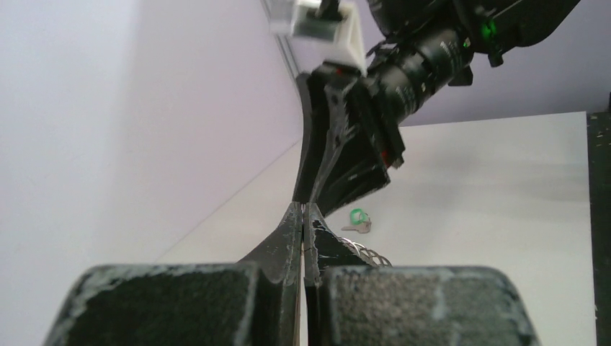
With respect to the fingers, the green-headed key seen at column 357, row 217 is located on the right.
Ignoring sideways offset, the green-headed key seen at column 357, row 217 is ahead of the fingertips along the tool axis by 8.0 inches.
